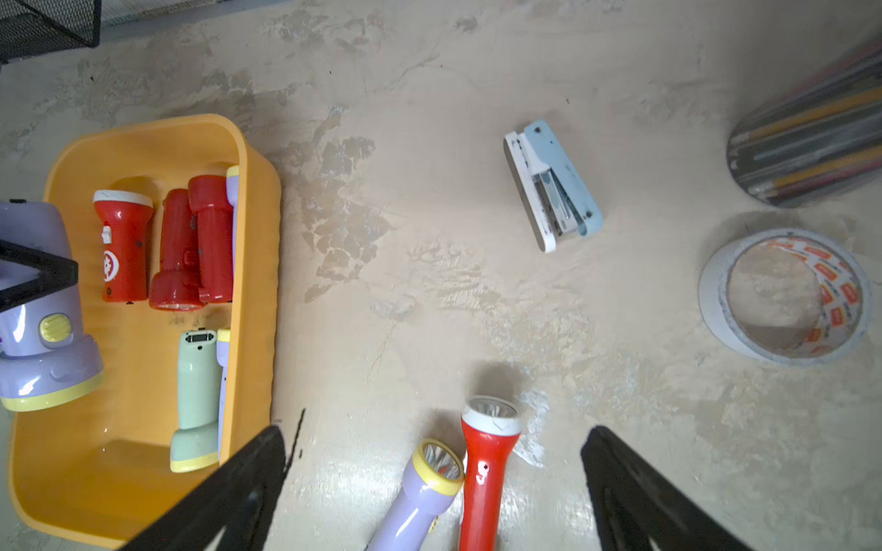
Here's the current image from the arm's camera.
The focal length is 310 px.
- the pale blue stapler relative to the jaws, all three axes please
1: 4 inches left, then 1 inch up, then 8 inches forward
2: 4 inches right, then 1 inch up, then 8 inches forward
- 2: 4 inches right, then 1 inch up, then 8 inches forward
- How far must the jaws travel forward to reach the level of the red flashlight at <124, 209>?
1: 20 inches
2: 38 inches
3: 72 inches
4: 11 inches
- 4: 11 inches
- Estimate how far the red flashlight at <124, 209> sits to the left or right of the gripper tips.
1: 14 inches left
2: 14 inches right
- 1: 14 inches left
